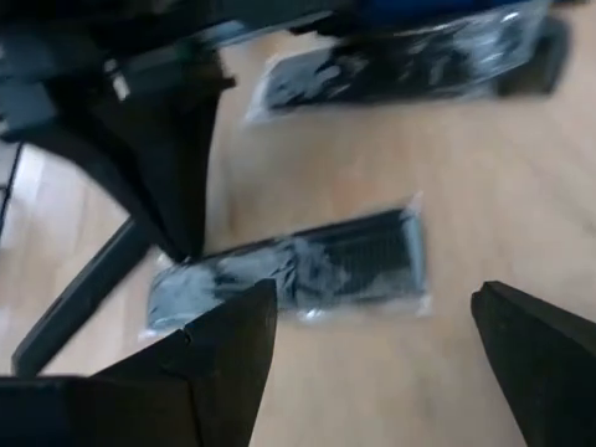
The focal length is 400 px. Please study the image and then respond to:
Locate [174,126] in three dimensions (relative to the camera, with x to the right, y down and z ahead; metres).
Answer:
(-0.044, -0.035, 0.150)

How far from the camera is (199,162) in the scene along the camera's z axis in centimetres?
17.0

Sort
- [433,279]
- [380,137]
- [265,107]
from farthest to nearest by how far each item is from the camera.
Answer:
1. [265,107]
2. [380,137]
3. [433,279]

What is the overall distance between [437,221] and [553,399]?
0.066 metres

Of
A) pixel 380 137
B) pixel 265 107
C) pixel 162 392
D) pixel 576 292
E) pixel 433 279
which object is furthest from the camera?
pixel 265 107

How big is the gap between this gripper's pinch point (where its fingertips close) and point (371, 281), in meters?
0.023

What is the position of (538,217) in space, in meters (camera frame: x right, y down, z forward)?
(0.069, -0.002, 0.109)

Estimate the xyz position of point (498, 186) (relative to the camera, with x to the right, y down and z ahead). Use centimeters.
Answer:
(6.2, -1.1, 11.9)

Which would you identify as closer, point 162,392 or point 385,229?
point 162,392

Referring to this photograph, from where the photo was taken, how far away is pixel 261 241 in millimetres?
169

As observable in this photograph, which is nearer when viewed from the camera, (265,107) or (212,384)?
(212,384)

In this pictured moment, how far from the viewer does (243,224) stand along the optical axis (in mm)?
181

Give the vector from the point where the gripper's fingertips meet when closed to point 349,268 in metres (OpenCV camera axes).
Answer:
(-0.003, -0.003, 0.030)

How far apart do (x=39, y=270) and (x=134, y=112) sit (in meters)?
0.190

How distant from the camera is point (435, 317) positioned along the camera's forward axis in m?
0.116

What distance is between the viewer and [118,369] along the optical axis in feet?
0.208

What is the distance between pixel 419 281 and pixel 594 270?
4.7cm

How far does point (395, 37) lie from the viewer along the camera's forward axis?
6.39 inches

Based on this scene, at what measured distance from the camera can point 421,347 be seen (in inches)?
4.55

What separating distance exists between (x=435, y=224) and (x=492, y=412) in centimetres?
5.7

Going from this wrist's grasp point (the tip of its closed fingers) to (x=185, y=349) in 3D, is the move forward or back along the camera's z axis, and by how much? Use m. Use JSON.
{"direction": "back", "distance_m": 0.039}

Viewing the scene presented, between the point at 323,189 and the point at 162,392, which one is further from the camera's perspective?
the point at 323,189

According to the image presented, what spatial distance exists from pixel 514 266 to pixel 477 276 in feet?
0.035

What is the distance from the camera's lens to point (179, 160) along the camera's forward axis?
0.519ft

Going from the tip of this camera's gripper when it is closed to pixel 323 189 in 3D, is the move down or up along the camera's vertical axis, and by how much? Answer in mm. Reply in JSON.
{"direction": "up", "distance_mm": 32}

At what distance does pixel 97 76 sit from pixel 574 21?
16.0 cm

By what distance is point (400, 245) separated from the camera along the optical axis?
0.425 ft
